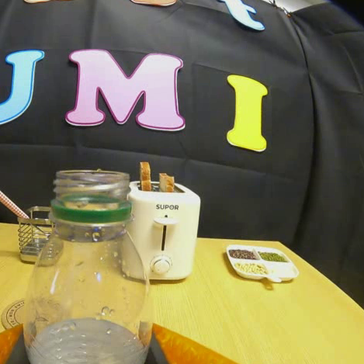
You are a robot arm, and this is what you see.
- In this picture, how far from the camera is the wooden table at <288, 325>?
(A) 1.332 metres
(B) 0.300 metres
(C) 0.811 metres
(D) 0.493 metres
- (B) 0.300 metres
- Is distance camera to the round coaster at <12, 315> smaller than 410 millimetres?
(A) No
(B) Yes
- (B) Yes
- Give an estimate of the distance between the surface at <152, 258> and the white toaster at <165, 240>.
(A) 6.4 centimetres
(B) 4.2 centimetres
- (B) 4.2 centimetres
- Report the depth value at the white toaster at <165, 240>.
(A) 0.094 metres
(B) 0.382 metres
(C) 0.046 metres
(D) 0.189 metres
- (B) 0.382 metres
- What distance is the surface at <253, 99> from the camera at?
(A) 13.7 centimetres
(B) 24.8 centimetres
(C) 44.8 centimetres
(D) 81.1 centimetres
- (D) 81.1 centimetres
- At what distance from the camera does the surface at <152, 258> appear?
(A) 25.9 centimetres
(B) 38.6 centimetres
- (B) 38.6 centimetres
